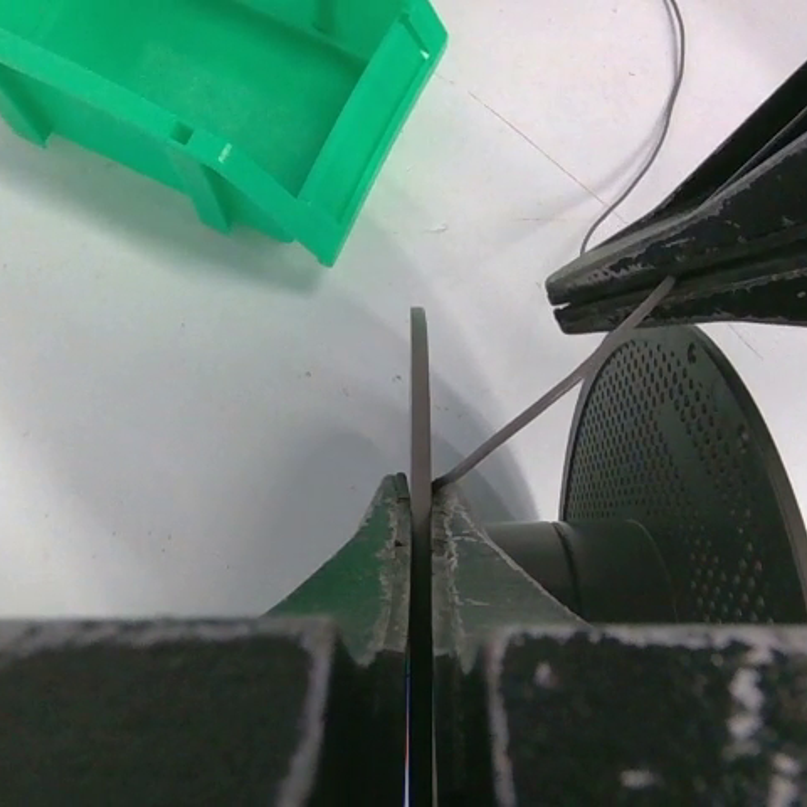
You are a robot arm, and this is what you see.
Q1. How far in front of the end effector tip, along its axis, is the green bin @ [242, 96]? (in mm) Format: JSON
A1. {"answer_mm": 240}

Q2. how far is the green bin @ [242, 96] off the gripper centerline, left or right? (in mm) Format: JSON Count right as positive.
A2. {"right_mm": -86}

